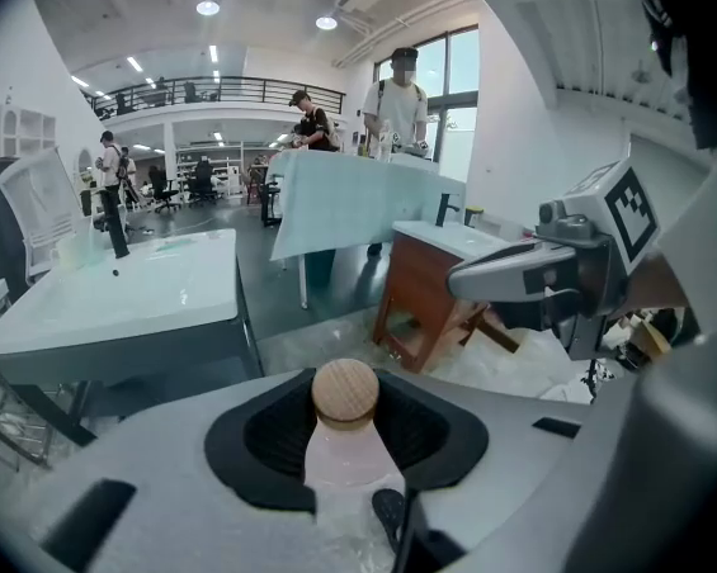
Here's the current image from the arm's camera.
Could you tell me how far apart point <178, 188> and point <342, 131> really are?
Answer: about 5.10m
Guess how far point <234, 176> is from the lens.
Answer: about 4.21m
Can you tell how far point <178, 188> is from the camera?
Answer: about 3.20m
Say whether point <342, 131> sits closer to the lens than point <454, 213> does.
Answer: nope
